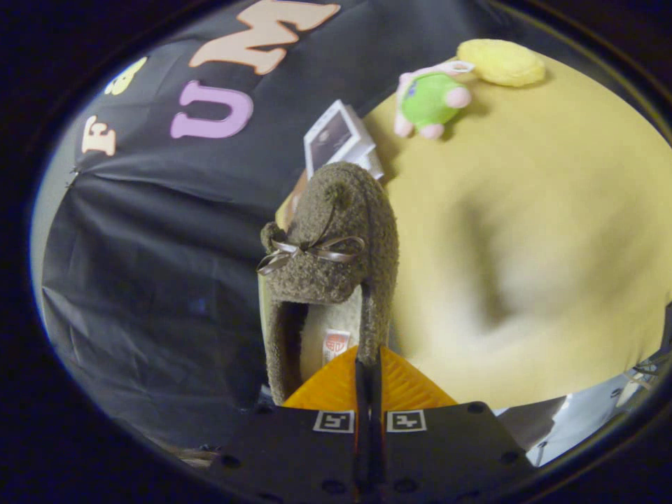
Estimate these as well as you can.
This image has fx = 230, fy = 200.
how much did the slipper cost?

can't tell from the photo

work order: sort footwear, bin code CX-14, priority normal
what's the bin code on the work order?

the bin code is CX-14.

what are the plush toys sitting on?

a yellow surface

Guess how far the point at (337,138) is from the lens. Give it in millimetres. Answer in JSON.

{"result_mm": 443}

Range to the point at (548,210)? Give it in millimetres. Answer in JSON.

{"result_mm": 192}

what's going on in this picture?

a gripper is holding a fuzzy brown slipper with a bow over a yellow surface, with a couple of soft toys, a white box and some letters on black cloth nearby.

